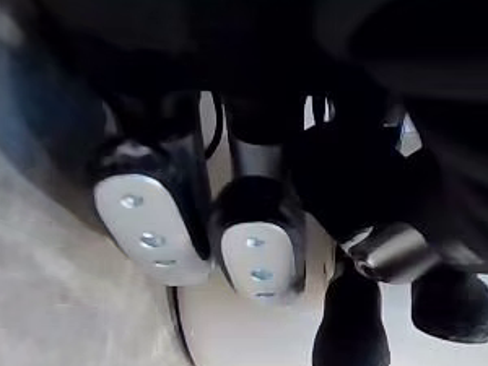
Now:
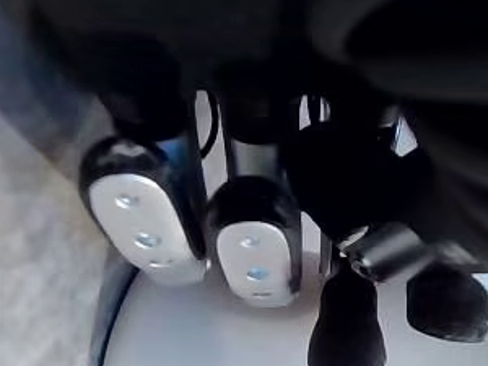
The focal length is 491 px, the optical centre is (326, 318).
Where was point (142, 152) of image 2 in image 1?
on the gripper
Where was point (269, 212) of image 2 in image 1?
on the gripper
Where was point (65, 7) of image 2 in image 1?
on the gripper
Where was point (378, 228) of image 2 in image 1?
on the gripper
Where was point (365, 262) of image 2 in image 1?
on the gripper
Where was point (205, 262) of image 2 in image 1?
on the gripper
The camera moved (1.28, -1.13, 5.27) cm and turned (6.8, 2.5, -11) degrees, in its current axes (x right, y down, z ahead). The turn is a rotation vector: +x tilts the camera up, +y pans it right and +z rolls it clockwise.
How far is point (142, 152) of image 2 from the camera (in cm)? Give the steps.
In image 1: it moves with the camera, so can't triangulate
Depth by eye ~ 8.2 cm
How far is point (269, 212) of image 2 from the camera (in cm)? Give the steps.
In image 1: it moves with the camera, so can't triangulate
Depth by eye ~ 8.7 cm
